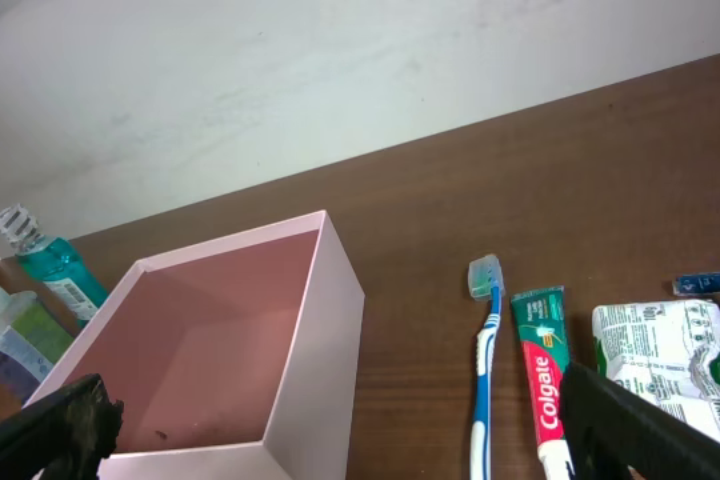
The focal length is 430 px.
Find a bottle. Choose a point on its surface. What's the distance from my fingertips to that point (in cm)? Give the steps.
Where the fingertips would meet: at (315, 397), depth: about 9.5 cm
Bottle: at (48, 258), depth: about 41.8 cm
Forward = object depth - fingertip depth = 41.8 - 9.5 = 32.3 cm
Right of the fingertips: about -26.0 cm
Down from the fingertips: about -1.6 cm
Total distance = sqrt(forward^2 + right^2 + down^2) = sqrt(32.3^2 + (-26.0)^2 + (-1.6)^2) = 41.5 cm
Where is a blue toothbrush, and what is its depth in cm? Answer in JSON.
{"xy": [484, 268], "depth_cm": 33.1}
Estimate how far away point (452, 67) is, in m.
0.542
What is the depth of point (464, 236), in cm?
39.5
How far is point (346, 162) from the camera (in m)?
0.642
